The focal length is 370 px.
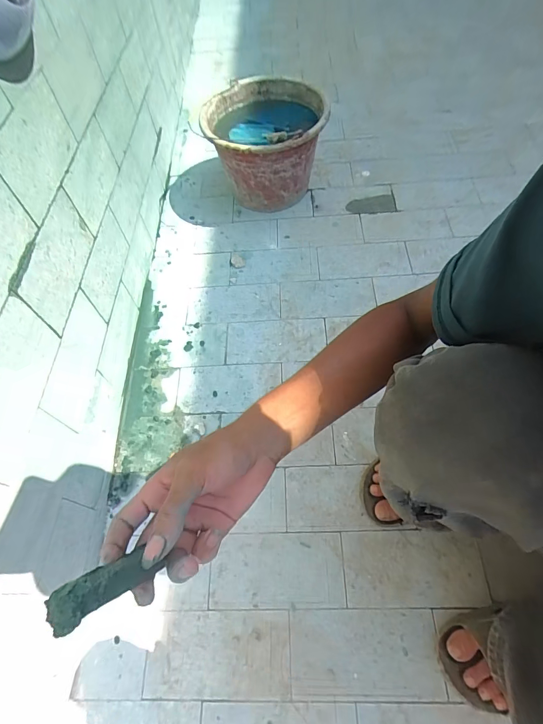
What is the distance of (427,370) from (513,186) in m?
0.866

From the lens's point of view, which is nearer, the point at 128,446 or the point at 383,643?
the point at 383,643

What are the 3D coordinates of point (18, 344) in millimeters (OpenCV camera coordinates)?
(-296, -20, 434)

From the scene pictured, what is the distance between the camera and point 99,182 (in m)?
0.641

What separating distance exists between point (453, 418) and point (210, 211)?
86.3 centimetres

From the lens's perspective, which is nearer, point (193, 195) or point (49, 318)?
point (49, 318)

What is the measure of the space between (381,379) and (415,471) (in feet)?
0.525

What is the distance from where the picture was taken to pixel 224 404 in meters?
0.695

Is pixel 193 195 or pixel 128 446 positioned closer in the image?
pixel 128 446

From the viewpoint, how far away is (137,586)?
0.243 meters

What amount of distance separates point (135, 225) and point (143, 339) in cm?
24.3

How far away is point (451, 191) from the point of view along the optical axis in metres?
0.912

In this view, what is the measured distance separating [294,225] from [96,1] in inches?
20.64

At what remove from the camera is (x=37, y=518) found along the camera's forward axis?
1.504ft

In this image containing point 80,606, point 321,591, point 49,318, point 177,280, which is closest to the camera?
point 80,606

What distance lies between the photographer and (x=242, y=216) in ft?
3.040

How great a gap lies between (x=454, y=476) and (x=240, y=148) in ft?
2.398

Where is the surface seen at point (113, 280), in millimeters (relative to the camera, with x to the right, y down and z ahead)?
(-289, -149, 681)

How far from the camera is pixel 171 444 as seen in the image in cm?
66.6

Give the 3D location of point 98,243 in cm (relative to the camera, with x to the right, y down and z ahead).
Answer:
(-29.5, -20.1, 63.2)

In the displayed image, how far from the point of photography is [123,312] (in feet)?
2.368

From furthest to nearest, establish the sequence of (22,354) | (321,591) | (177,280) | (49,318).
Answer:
(177,280) > (321,591) > (49,318) > (22,354)

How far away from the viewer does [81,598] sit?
0.696ft
